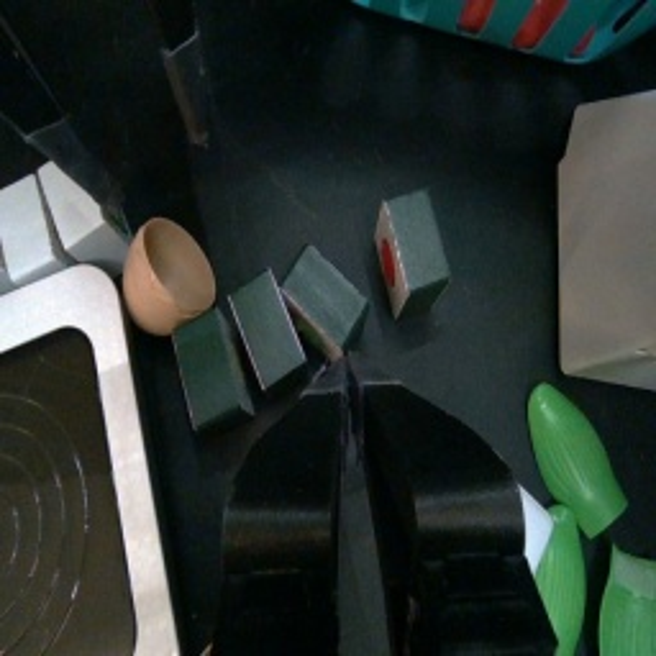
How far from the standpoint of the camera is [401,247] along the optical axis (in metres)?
0.18

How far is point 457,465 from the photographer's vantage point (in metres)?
0.08

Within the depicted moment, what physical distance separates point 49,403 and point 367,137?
191mm

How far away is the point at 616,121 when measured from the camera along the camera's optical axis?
181 mm

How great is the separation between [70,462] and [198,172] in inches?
5.15

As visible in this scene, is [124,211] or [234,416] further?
[124,211]

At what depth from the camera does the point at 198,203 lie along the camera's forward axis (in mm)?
227

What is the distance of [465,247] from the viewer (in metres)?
0.22

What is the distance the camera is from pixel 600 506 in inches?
7.27

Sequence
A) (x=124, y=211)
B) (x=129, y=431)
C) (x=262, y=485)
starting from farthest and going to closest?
(x=124, y=211)
(x=129, y=431)
(x=262, y=485)

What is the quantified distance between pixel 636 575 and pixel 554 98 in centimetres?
19.8

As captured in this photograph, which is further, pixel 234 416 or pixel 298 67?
pixel 298 67

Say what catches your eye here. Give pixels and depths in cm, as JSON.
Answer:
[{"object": "egg", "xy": [167, 270], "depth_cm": 18.7}, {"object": "metal plate", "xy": [52, 449], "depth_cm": 17.0}]

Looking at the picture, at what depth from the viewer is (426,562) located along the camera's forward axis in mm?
71

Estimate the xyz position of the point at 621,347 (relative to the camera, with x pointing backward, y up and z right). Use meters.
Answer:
(-0.164, -0.005, 0.121)

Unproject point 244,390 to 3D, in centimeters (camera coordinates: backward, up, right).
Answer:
(-18.3, -2.1, -3.7)

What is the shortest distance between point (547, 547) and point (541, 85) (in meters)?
0.20

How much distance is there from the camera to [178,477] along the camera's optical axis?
19.7 centimetres
